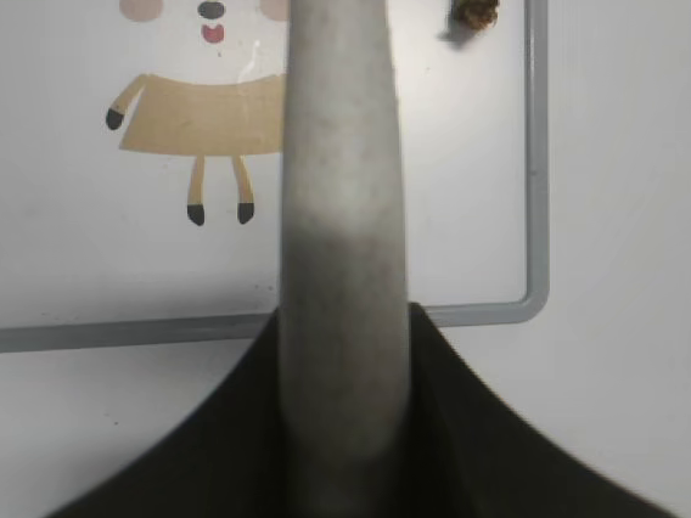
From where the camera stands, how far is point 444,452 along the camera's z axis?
72 mm

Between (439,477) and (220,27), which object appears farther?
(220,27)

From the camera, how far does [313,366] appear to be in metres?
0.08

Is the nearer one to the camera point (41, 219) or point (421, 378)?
point (421, 378)

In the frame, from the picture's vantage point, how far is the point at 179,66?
7.45 inches

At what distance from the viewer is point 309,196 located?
0.243ft

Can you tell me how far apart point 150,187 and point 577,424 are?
17.2 cm

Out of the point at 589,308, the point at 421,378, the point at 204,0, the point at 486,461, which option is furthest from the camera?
the point at 589,308

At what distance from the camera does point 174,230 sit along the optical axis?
19.7 centimetres

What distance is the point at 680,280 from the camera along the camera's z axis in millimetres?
214

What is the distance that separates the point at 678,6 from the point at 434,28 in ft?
0.28

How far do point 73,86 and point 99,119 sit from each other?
13 millimetres

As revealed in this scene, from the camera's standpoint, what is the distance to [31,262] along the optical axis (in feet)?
0.64

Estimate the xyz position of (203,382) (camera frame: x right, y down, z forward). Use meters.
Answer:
(-0.049, 0.043, 0.212)

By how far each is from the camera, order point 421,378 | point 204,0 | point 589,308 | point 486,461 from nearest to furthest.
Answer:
point 486,461
point 421,378
point 204,0
point 589,308

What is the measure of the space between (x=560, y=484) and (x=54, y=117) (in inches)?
7.23

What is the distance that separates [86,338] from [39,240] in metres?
0.04

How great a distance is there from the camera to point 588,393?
0.22 meters

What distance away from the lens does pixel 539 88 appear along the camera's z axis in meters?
0.20

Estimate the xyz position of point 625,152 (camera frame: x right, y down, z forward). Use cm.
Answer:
(9.8, -3.7, 20.6)

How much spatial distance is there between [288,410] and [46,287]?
0.15 m

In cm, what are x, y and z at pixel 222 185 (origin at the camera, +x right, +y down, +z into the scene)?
(-4.0, -2.4, 19.5)
